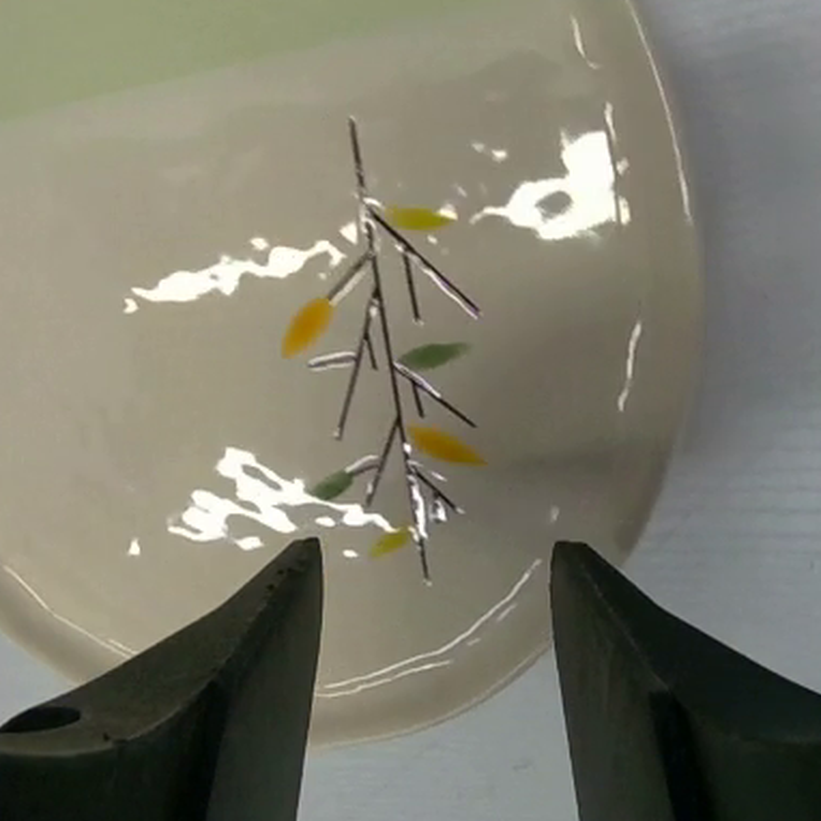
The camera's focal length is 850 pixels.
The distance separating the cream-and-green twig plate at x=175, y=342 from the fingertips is 3.4 inches.
